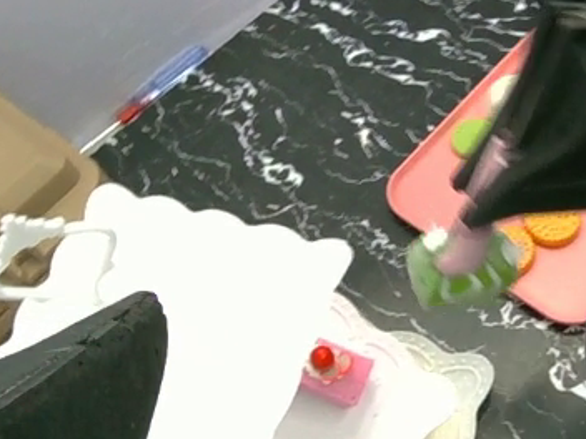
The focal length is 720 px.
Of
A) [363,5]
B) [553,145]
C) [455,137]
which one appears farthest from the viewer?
[363,5]

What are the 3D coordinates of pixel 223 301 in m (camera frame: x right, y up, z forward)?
(-0.031, -0.038, 0.344)

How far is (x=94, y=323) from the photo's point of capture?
0.409ft

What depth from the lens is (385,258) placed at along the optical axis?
2.046ft

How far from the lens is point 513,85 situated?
1.027 ft

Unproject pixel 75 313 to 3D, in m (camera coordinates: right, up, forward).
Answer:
(-0.101, -0.044, 0.354)

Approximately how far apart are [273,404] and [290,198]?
0.391 m

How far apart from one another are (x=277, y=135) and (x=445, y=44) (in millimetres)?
198

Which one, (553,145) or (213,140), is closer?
(553,145)

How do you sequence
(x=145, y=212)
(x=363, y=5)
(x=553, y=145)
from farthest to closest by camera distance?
(x=363, y=5) → (x=145, y=212) → (x=553, y=145)

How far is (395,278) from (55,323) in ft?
1.065

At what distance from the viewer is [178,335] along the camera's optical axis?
1.138 ft

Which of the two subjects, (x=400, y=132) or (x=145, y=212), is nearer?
(x=145, y=212)

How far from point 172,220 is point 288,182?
328mm

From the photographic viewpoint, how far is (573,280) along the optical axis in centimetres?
56.5

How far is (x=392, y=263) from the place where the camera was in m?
0.620

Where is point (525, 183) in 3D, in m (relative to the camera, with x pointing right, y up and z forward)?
(0.102, 0.016, 0.307)

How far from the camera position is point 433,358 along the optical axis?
1.809ft

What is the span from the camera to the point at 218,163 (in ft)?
2.362

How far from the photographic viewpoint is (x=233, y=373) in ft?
1.055

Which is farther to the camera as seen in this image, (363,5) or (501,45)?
(363,5)

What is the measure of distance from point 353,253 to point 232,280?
0.299m

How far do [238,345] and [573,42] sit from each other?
0.192m
